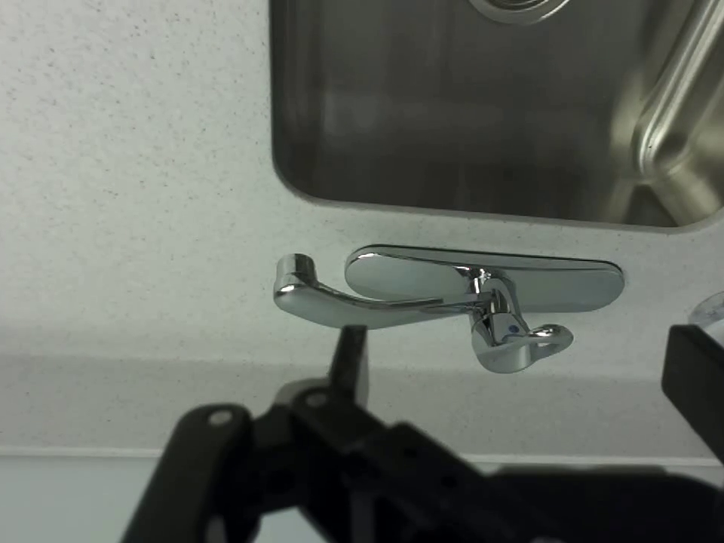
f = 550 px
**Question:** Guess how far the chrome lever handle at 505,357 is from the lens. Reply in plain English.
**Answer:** The camera sees the chrome lever handle at 505,357 at a depth of 42.2 centimetres.

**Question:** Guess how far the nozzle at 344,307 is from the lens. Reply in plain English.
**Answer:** The camera sees the nozzle at 344,307 at a depth of 32.2 centimetres.

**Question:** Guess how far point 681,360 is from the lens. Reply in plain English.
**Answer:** The camera sees point 681,360 at a depth of 14.4 centimetres.

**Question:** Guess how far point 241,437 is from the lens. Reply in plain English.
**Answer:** The camera sees point 241,437 at a depth of 10.5 centimetres.

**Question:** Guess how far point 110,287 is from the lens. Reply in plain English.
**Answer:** The camera sees point 110,287 at a depth of 51.5 centimetres.

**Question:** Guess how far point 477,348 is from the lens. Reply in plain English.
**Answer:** The camera sees point 477,348 at a depth of 45.0 centimetres.

